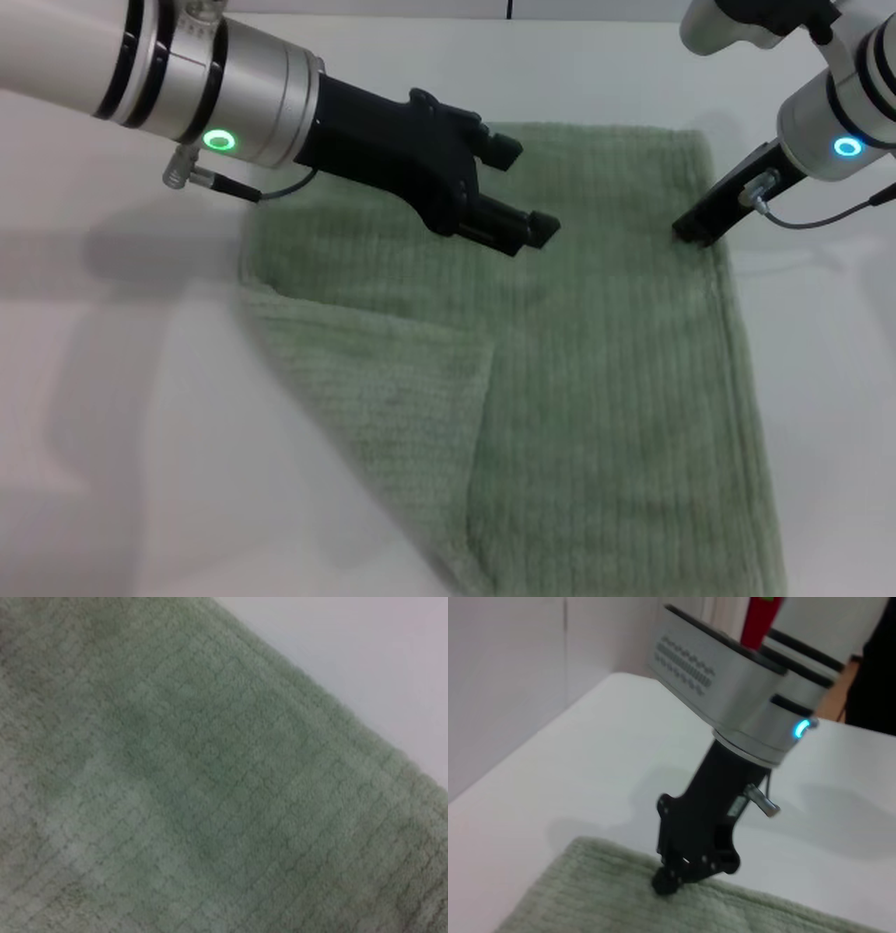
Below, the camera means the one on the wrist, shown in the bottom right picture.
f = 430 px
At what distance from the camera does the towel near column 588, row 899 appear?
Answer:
13.8 in
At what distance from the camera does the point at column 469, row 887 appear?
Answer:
14.1 in
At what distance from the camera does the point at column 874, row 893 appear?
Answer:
15.7 in
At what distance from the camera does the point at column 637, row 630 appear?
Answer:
31.2 in
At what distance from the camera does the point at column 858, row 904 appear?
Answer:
15.2 in
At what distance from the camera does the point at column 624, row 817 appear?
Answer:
17.6 in
